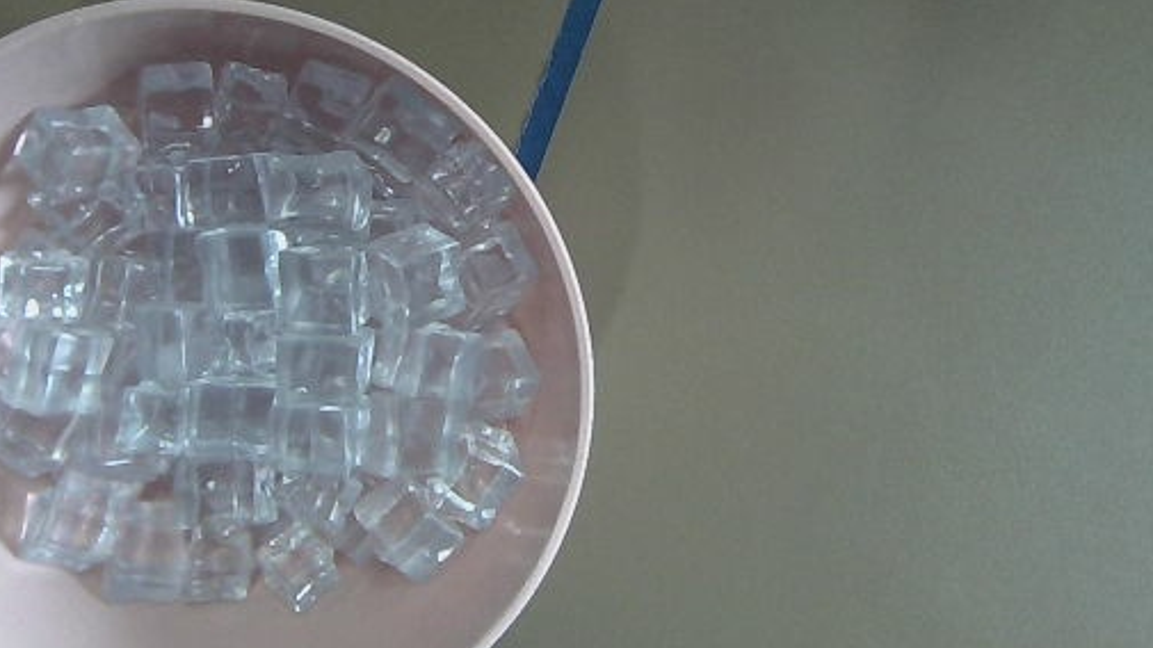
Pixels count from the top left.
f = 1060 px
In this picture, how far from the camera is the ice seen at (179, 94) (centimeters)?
30.8 centimeters
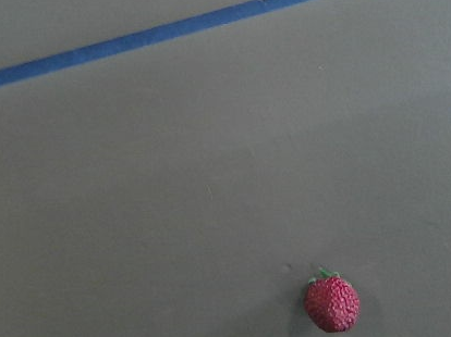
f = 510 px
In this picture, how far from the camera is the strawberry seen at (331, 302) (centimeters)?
28.4 centimeters
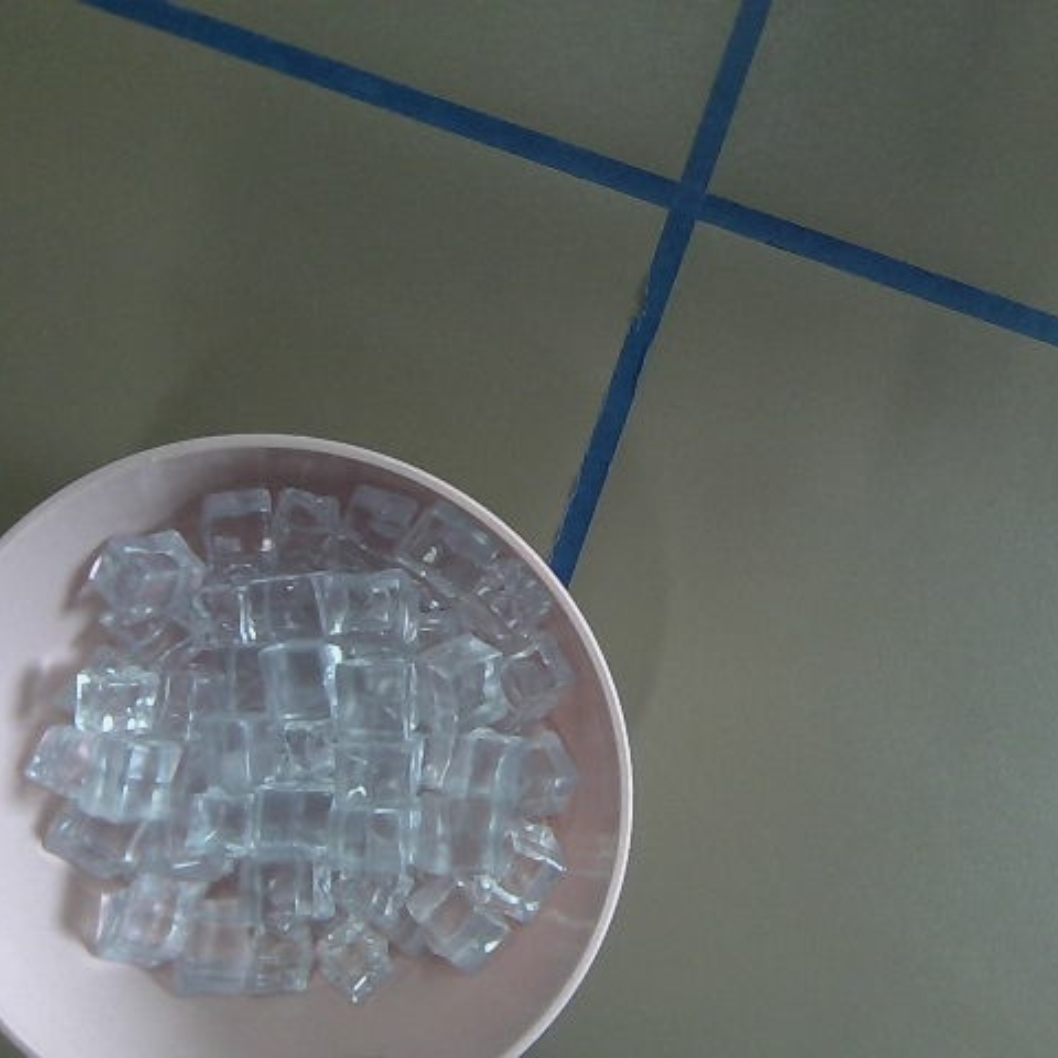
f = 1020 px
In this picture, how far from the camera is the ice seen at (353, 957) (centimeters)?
33.9 centimeters
